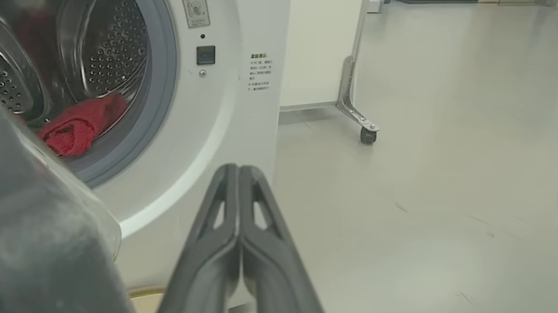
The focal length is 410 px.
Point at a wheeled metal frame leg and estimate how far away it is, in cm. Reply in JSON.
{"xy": [351, 68], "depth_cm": 123.5}
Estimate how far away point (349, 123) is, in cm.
127.3
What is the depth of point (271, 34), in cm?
42.7
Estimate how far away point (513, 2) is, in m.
3.403
